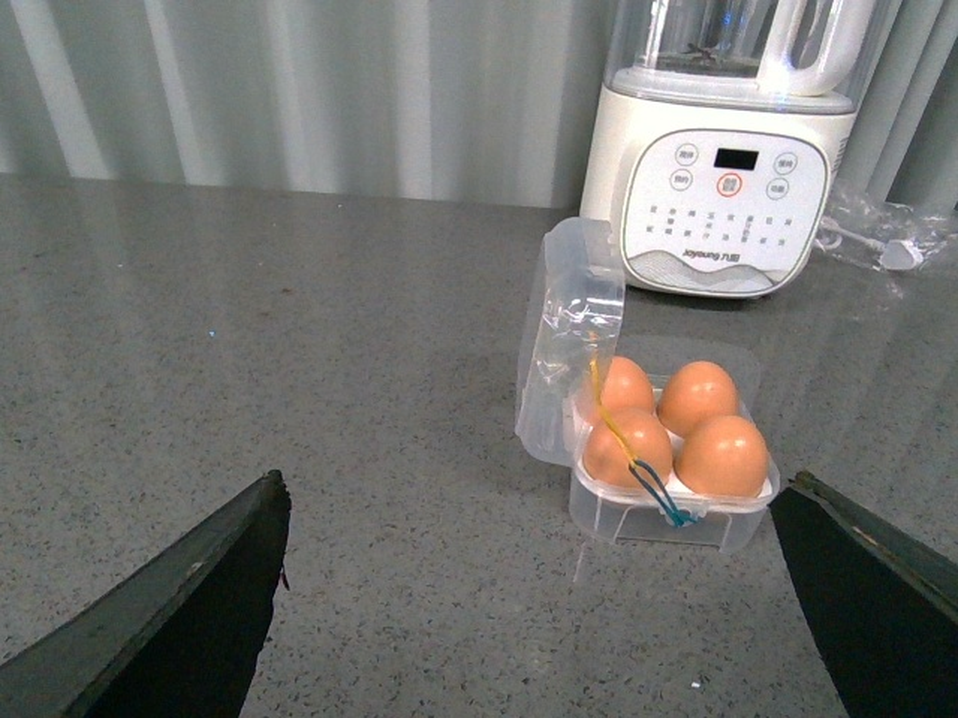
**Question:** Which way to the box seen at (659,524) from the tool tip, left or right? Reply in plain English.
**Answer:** The box seen at (659,524) is positioned to the gripper's right.

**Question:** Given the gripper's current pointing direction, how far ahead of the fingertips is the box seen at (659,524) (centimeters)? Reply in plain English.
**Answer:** The gripper's remaining advance to be level with the box seen at (659,524) is 13.4 centimeters.

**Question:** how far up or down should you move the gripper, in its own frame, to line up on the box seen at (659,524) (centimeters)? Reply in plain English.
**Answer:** The up/down offset of the box seen at (659,524) from the tool axis, in the end effector's frame, is 14.0 centimeters down.

